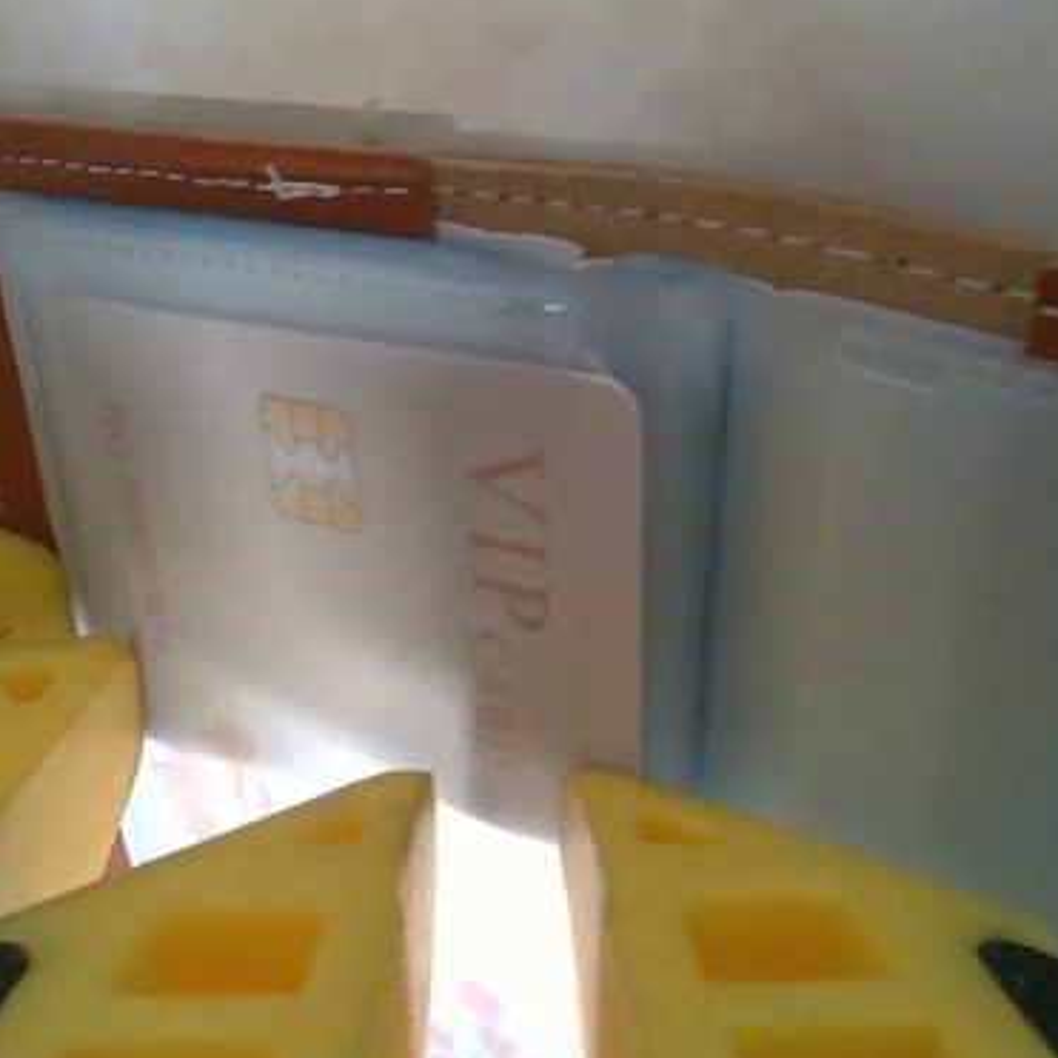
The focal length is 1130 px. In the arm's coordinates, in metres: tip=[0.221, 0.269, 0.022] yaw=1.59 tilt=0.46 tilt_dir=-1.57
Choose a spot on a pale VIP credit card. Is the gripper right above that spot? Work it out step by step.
Pale VIP credit card: at (400, 531)
Spot straight below the gripper: (513, 813)
Gap right in the picture ≈ -0.011 m
Gap up in the picture ≈ 0.024 m
Picture right, in the arm's axes = (cos(yaw), sin(yaw)) = (cos(1.59), sin(1.59)) = (-0.019, 1.000)
Picture up, in the arm's axes = (-sin(yaw), cos(yaw)) = (-1.000, -0.019)
Move = gap right × picture right + gap up × picture up = -0.011 × (-0.019, 1.000) + 0.024 × (-1.000, -0.019) = (-0.024, -0.011) m
Goal = tip + move = (0.221, 0.269) + (-0.024, -0.011) = (0.197, 0.258) m
Distance to move = √((-0.024)² + (-0.011)²) = 0.026 m
Lined up (within 0.02 m)? 0.026 ≥ 0.02, so no
